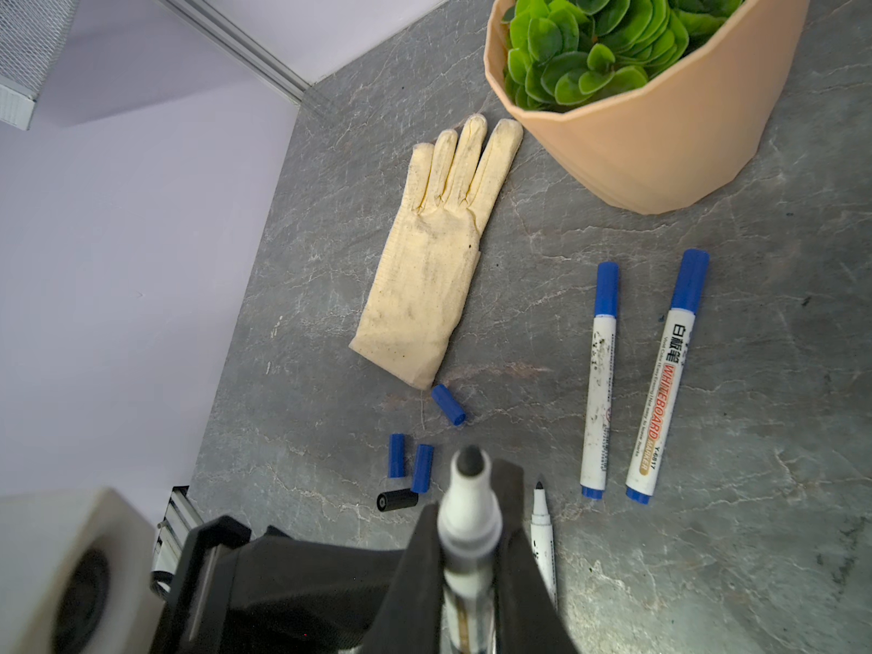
Q: Which side of the image would the pot @ (643, 147) move toward on its way to the glove @ (428, 266), the left or the right?
A: left
Q: For the gripper to distance itself from the bare-tipped pen @ (543, 538), does it need to move left or right?
A: left
Q: Should the gripper be moved down or up in the picture so that it moves toward the bare-tipped pen @ (543, 538)?
A: down
Q: Should the pot @ (643, 147) go down or up in the frame in order to reach the bare-tipped pen @ (543, 538)?
A: down
Q: Which way does the bare-tipped pen @ (543, 538) need to move relative to the camera to reach the glove @ (428, 266), farther or closer?
A: farther
Q: In the wrist camera image, which vertical direction is the glove @ (428, 266) from the bare-tipped pen @ (543, 538)? Reply with down or up.
A: up
